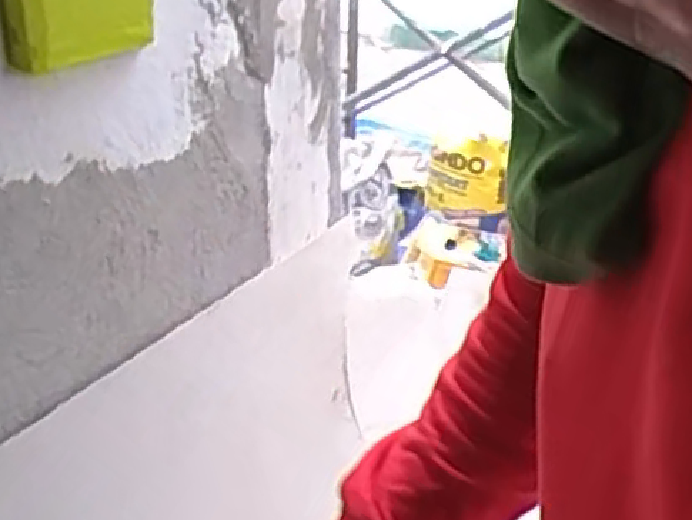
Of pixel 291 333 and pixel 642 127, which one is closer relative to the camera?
pixel 642 127

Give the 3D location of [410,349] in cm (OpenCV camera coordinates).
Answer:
(8.5, 11.8, 118.5)

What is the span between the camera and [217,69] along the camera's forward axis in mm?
838

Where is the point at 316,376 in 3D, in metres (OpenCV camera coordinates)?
(-0.036, 0.140, 1.068)

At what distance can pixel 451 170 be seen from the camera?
8.079 ft

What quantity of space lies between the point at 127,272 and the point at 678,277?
2.208ft

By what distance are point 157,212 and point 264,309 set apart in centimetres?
21.6

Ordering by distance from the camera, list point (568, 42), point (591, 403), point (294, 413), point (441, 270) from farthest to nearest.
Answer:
point (441, 270), point (294, 413), point (591, 403), point (568, 42)

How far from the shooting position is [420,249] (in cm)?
229.9

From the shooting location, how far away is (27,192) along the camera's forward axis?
2.313 ft

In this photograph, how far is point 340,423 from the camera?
1.092 metres

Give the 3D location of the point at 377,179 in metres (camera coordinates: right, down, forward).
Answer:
(0.087, -0.224, 2.471)

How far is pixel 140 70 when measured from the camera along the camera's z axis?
0.748 metres

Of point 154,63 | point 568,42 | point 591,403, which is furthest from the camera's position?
point 154,63

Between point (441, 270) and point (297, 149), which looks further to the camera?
point (441, 270)

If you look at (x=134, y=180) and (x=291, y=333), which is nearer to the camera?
(x=134, y=180)

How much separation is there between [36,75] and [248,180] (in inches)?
12.40

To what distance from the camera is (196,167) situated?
86.1 centimetres

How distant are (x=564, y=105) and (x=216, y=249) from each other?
27.88 inches

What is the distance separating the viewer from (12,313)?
2.353 feet

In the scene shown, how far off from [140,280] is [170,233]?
0.055 metres

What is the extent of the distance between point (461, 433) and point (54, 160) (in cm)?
42.2

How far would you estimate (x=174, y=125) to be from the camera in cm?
81.5
